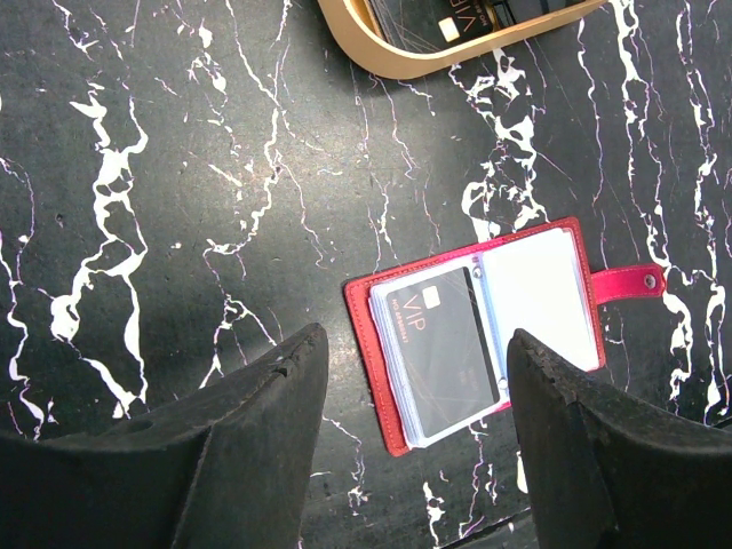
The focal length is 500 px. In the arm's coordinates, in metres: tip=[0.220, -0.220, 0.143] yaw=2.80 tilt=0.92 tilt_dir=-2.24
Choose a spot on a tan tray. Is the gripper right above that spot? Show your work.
Tan tray: at (383, 60)
Spot straight below the gripper: (326, 306)
Offset right in the picture ≈ 0.021 m
Offset up in the picture ≈ 0.122 m
Picture right, in the arm's axes = (cos(yaw), sin(yaw)) = (cos(2.80), sin(2.80)) = (-0.942, 0.335)
Picture up, in the arm's axes = (-sin(yaw), cos(yaw)) = (-0.335, -0.942)
Move = offset right × picture right + offset up × picture up = 0.021 × (-0.942, 0.335) + 0.122 × (-0.335, -0.942) = (-0.061, -0.108) m
Target = tip + move = (0.220, -0.220) + (-0.061, -0.108) = (0.159, -0.328) m
Distance to move = √((-0.061)² + (-0.108)²) = 0.124 m
Lined up (within 0.02 m)? 0.124 ≥ 0.02, so no
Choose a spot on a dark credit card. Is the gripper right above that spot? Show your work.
Dark credit card: at (434, 311)
Spot straight below the gripper: (326, 306)
Offset right in the picture ≈ 0.058 m
Offset up in the picture ≈ -0.004 m
Picture right, in the arm's axes = (cos(yaw), sin(yaw)) = (cos(2.80), sin(2.80)) = (-0.942, 0.335)
Picture up, in the arm's axes = (-sin(yaw), cos(yaw)) = (-0.335, -0.942)
Move = offset right × picture right + offset up × picture up = 0.058 × (-0.942, 0.335) + (-0.004) × (-0.335, -0.942) = (-0.053, 0.023) m
Target = tip + move = (0.220, -0.220) + (-0.053, 0.023) = (0.167, -0.197) m
Distance to move = √((-0.053)² + 0.023²) = 0.058 m
Lined up (within 0.02 m)? 0.058 ≥ 0.02, so no
